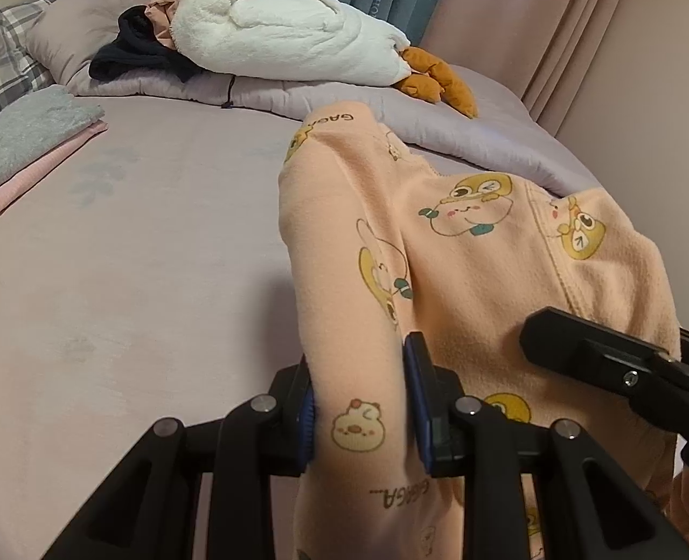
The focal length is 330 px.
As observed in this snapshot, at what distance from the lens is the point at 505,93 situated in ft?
3.52

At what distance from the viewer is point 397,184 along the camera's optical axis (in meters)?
0.15

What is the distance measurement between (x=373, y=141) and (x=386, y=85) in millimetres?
649

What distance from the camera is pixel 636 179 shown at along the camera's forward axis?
91.3 cm

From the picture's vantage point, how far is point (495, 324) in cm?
11.4

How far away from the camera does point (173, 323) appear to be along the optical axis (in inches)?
10.03

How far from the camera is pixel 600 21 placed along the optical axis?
0.84 m

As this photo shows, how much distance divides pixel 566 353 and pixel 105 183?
48.2 cm

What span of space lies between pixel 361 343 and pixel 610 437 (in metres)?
0.10

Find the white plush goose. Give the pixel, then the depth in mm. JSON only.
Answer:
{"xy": [286, 36], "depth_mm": 455}

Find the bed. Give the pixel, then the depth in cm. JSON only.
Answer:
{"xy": [103, 284], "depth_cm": 25.5}

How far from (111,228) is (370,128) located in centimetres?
30.9

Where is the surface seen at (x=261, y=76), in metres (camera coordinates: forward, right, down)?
(0.519, -0.163, -0.373)

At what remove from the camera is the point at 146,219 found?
1.054ft

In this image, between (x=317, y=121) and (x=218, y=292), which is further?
(x=218, y=292)

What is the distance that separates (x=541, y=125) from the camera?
133.4cm

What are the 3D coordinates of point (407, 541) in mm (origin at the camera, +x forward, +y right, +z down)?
(78, 17, 82)

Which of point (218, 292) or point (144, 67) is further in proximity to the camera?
point (144, 67)

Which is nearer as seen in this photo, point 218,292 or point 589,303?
point 589,303
